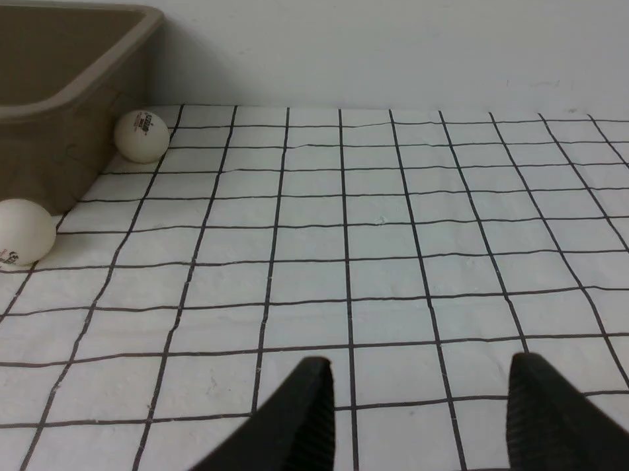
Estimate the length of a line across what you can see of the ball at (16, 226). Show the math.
Real size ≈ 4.0 cm
Edges: (16, 199), (16, 264)
Size in pixels = 264 - 199 = 65 px
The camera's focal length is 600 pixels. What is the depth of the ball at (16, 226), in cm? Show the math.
Depth = focal length * real size / size in pixels = 600 * 4.0 / 65 = 36.9 cm
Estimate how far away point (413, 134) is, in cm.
53.9
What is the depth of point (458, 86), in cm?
57.1
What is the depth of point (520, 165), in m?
0.50
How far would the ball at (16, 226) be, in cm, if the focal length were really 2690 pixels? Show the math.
Depth = focal length * real size / size in pixels = 2690 * 4.0 / 65 = 165.5 cm
